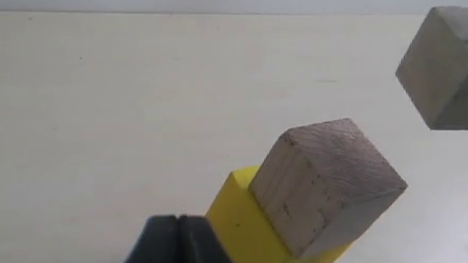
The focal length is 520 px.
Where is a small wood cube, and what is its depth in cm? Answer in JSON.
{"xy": [322, 186], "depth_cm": 25.1}
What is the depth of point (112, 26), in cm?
61.4
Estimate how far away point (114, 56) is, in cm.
57.7
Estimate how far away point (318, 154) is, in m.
0.262
